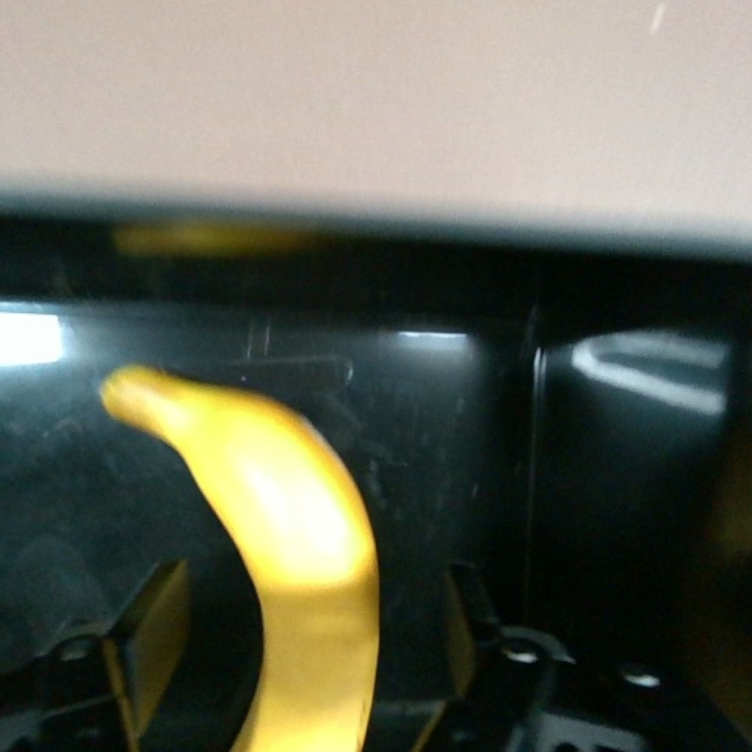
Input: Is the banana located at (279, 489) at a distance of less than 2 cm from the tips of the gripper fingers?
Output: nope
